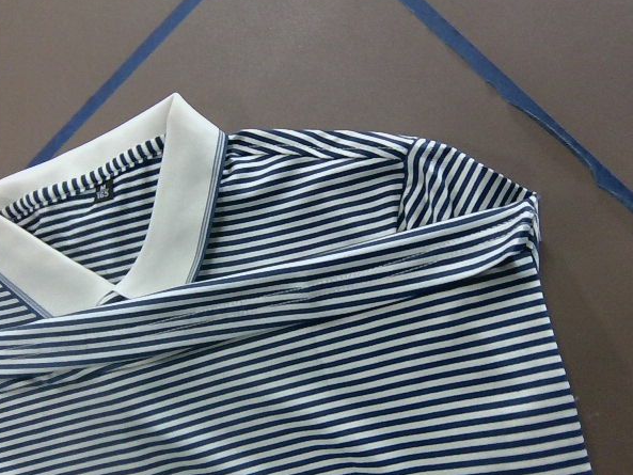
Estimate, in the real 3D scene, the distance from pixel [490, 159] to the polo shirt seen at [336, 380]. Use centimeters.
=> about 15.2 cm
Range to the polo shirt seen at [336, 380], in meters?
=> about 0.281 m
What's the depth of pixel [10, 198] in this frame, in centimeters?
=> about 33.9 cm
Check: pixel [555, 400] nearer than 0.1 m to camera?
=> no
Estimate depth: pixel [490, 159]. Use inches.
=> about 10.8 in
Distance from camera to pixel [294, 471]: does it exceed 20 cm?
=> yes
